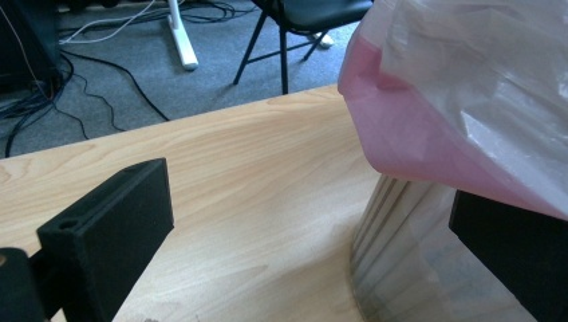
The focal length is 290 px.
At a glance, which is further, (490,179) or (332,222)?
(332,222)

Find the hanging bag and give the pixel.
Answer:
(469, 101)

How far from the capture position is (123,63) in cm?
137.5

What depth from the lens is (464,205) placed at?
84mm

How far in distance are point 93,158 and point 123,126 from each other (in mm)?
953

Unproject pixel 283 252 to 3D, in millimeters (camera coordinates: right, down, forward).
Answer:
(-1, 78, 250)

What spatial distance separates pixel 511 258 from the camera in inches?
2.76

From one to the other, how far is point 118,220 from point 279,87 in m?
1.344

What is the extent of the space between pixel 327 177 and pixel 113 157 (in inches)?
8.71

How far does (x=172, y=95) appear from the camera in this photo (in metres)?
1.264

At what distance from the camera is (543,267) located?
63 mm

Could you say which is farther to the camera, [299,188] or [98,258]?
[299,188]

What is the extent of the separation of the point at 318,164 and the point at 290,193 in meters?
0.050

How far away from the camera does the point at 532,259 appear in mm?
65

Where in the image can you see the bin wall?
[409,267]

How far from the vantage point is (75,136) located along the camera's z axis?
3.538ft

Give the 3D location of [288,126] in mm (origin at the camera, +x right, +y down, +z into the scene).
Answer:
(5, -41, 346)

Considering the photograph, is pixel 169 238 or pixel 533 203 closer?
pixel 533 203

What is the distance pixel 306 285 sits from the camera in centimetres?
23.5
